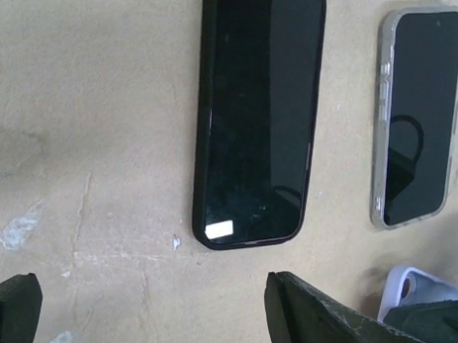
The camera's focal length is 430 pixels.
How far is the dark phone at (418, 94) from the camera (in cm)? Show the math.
Real size ≈ 14.4 cm
Opposite edges: (405, 221), (427, 12)
Size in pixels = √((427 - 405)² + (221 - 12)²) = 210 px
Distance = focal length · real size / size in pixels = 430 · 14.4 / 210 = 29.5 cm
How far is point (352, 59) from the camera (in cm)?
27.1
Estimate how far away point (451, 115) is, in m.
0.310
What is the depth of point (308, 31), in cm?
23.8
